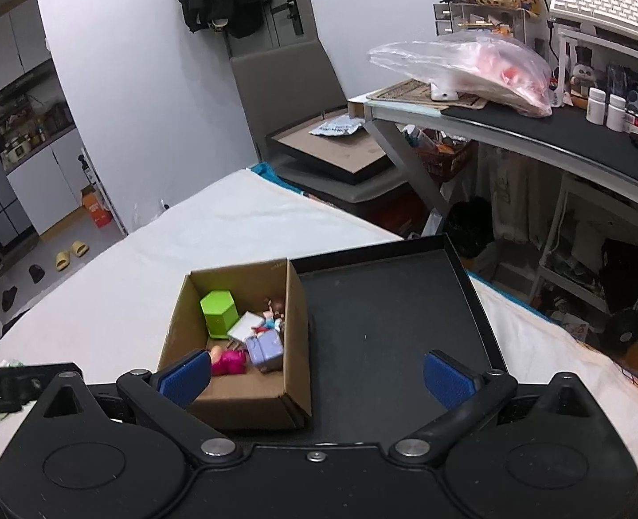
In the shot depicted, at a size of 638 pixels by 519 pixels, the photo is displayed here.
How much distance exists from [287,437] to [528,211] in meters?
0.705

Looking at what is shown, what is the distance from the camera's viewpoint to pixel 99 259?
77.2cm

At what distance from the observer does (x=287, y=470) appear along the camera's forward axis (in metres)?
0.050

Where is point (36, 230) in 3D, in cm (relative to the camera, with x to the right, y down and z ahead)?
(-249.4, -28.9, 212.3)

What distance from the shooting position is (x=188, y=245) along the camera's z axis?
0.717 meters

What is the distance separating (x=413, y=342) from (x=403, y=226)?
23.41 inches

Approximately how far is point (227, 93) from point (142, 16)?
27.92 inches

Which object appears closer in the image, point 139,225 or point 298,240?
point 298,240

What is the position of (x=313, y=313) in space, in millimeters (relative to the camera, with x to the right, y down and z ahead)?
(-9, 81, 495)

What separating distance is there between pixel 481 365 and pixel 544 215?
1.609ft

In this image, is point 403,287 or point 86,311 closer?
point 403,287

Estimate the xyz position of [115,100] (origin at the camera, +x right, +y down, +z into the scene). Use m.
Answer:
(-1.041, -0.827, 1.319)

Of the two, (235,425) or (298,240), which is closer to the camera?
(235,425)

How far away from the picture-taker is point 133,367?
0.471m

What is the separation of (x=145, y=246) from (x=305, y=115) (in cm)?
68.9

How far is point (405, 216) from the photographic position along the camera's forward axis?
0.955 meters

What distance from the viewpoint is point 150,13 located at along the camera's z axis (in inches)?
46.91

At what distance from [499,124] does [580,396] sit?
0.417 metres

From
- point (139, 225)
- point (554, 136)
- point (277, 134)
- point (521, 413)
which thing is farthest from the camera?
point (139, 225)

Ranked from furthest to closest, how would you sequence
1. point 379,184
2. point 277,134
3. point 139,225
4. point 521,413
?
point 139,225 → point 277,134 → point 379,184 → point 521,413

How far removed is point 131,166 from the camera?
1.524 metres

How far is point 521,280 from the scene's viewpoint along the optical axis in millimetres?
946

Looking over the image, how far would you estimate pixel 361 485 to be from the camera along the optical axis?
0.151ft
